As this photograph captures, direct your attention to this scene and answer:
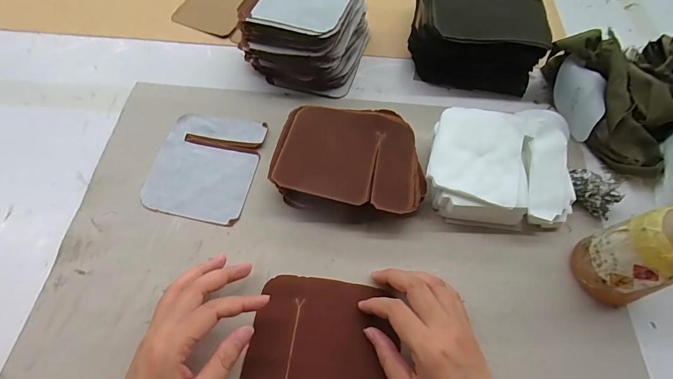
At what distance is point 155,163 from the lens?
0.40 meters

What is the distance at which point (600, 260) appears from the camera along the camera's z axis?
1.062 feet

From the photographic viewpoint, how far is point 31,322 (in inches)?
12.45

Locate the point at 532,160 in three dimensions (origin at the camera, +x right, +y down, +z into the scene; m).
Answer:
(0.200, -0.029, 0.373)

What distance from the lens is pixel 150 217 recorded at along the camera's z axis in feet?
1.21

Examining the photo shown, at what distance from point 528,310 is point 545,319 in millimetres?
16

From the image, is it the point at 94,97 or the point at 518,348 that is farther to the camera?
the point at 94,97

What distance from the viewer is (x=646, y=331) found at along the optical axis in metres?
0.34

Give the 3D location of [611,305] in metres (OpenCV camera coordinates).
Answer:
(0.263, 0.111, 0.349)

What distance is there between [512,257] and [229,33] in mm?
446

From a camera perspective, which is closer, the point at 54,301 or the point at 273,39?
the point at 54,301

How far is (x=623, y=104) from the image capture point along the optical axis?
401mm

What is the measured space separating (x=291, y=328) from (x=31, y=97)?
16.28 inches

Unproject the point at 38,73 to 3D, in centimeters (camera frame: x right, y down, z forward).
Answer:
(-36.6, -14.2, 44.9)

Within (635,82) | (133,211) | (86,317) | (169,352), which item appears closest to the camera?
(169,352)

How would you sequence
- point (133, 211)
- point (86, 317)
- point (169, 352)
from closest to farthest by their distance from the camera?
point (169, 352) → point (86, 317) → point (133, 211)

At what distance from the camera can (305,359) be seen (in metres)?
0.32

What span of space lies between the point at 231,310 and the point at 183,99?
0.28 m

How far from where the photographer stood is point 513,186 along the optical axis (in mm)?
359

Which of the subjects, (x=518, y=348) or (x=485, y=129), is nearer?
(x=518, y=348)

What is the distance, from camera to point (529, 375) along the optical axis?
31.7 cm

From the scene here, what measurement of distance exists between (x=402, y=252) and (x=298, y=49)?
0.800 ft

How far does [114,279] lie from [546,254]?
41.9cm
